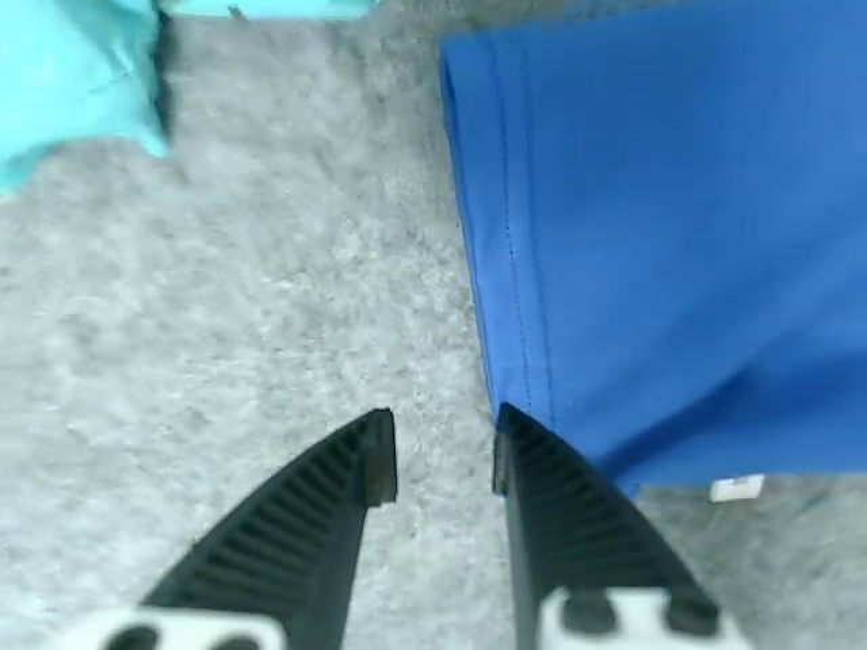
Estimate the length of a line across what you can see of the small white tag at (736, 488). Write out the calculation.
Actual span ≈ 1.7 cm
Edges: (710, 491), (763, 485)
Apparent span = sqrt((763 - 710)^2 + (491 - 485)^2) = 53 px
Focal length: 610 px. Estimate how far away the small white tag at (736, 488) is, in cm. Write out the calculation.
Depth = focal length * actual span / apparent span = 610 * 1.7 / 53 = 19.6 cm
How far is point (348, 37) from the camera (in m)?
0.16
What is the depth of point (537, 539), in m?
0.09
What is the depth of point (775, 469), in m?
0.18
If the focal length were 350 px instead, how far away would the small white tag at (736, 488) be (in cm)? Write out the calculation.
Depth = focal length * actual span / apparent span = 350 * 1.7 / 53 = 11.2 cm
